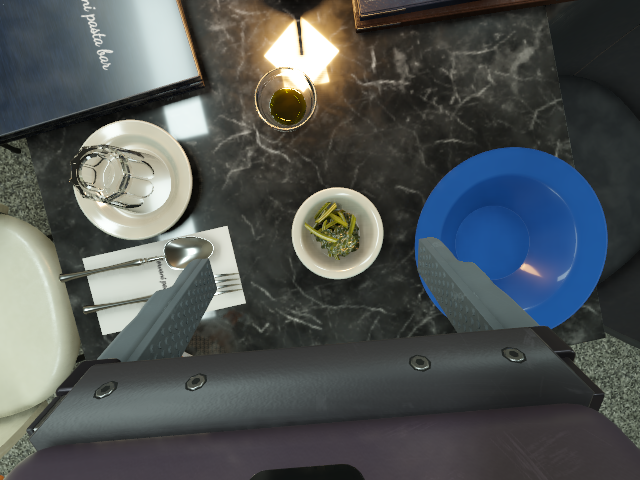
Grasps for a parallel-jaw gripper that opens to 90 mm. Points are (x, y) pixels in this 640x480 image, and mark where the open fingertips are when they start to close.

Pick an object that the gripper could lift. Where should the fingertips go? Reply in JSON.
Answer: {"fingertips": [[255, 118], [321, 100]]}

